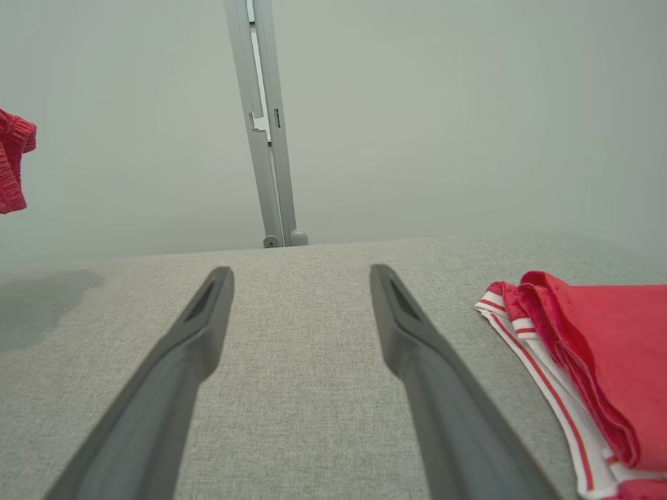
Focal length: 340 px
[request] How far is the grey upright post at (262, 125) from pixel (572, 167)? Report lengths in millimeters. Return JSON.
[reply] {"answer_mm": 623}
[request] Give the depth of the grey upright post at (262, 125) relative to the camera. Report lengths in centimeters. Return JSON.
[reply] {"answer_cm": 67.0}
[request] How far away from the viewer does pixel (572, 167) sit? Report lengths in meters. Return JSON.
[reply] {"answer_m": 0.734}
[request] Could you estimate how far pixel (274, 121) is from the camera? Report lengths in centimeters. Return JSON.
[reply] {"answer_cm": 67.1}
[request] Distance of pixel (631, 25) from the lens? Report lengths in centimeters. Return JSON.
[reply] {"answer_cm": 61.8}
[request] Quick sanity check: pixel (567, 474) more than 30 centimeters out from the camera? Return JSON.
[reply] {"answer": false}
